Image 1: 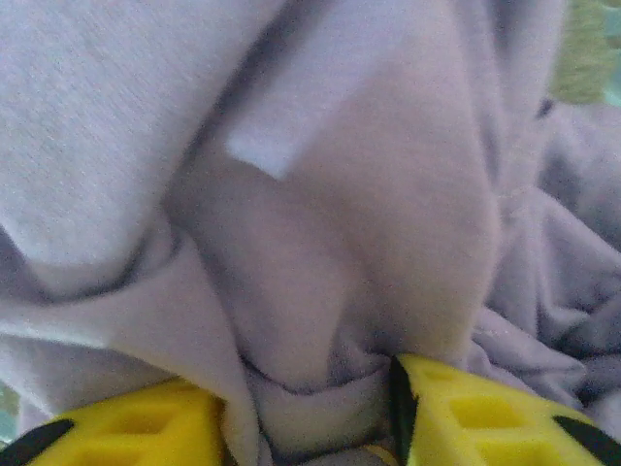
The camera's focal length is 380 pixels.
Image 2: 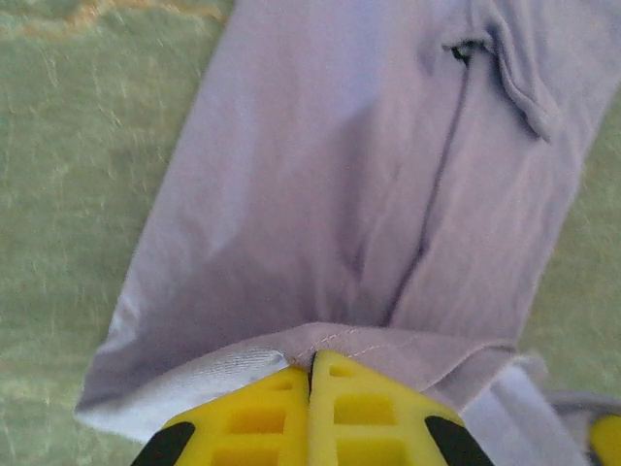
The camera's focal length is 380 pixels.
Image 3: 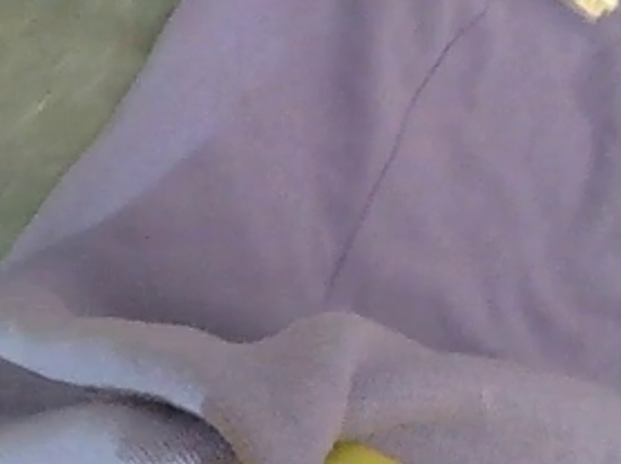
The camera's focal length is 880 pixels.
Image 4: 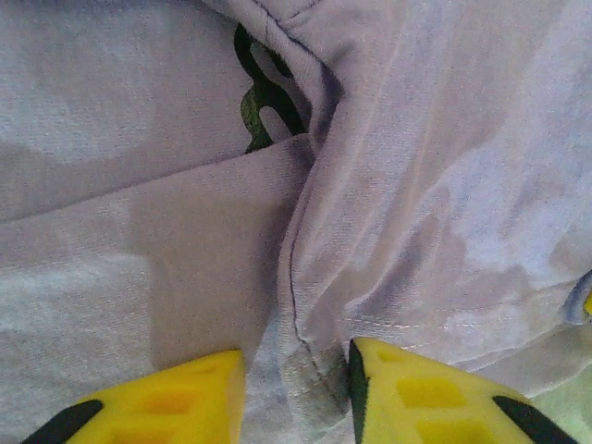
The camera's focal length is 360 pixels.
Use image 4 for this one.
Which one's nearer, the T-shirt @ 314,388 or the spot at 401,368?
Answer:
spot at 401,368
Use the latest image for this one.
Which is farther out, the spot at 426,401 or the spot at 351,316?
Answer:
spot at 351,316
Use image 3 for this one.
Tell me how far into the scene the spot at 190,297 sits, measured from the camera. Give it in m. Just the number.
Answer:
0.268
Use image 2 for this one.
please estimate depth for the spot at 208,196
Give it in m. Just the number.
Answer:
0.182
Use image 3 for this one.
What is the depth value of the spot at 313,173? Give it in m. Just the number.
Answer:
0.282
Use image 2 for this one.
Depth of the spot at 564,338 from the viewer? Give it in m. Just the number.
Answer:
0.304
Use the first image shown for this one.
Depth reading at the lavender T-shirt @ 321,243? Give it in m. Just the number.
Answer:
0.072
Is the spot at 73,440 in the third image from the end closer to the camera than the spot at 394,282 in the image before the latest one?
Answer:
yes
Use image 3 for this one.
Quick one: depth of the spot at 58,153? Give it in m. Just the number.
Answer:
0.261
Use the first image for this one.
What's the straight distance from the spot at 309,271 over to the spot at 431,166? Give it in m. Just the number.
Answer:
0.029
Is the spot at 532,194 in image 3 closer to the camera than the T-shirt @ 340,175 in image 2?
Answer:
no
